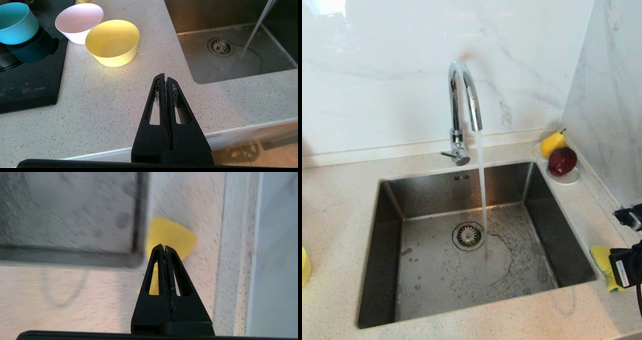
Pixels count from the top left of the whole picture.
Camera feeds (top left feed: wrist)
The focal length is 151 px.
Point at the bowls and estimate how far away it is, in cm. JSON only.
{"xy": [111, 42], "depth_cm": 38.6}
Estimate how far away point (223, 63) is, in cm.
60.8
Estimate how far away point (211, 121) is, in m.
0.276
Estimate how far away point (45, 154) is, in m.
0.264
